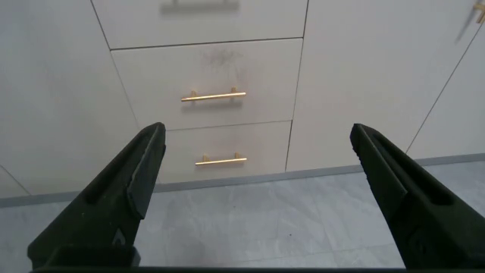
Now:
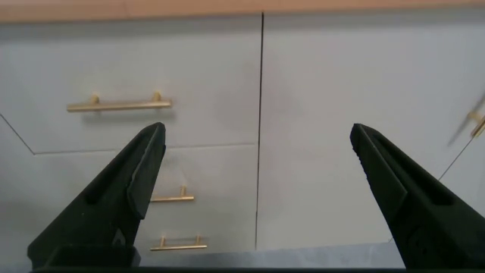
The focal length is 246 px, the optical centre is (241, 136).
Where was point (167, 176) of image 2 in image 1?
[225, 73]
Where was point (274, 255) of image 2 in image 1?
[299, 183]
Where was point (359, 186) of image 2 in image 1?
[381, 91]
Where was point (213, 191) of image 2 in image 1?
[260, 93]
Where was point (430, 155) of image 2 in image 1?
[440, 54]
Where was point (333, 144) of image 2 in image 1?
[365, 38]
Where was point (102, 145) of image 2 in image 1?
[178, 35]
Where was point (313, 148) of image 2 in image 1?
[349, 42]
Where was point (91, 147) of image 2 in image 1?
[168, 37]
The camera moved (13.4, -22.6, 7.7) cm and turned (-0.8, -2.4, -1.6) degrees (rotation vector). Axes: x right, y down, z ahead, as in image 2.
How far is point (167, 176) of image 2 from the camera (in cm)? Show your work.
Same point in image 1: (225, 73)
Lens distortion: small
With the camera's turn undone = (225, 73) rotated by (0.8, 2.4, 1.6) degrees = (237, 69)
Parallax in y = 69 - 176 = -107 px
Pixels from centre = 69 - 136 = -67 px
Depth = (focal length · move down - pixels from centre · move ahead) / parallax = (246 · (-22.6) - (-67) · 7.7) / (-107) = (-5559.6 - (-515.9)) / (-107) = -5043.7 / (-107) = 47.1 cm
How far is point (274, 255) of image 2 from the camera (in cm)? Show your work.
Same point in image 1: (299, 183)
Lens distortion: small
With the camera's turn undone = (299, 183) rotated by (0.8, 2.4, 1.6) degrees = (309, 182)
Parallax in y = 182 - 255 = -73 px
Pixels from centre = 182 - 136 = 46 px
Depth = (focal length · move down - pixels from centre · move ahead) / parallax = (246 · (-22.6) - 46 · 7.7) / (-73) = (-5559.6 - 354.2) / (-73) = -5913.8 / (-73) = 81.0 cm
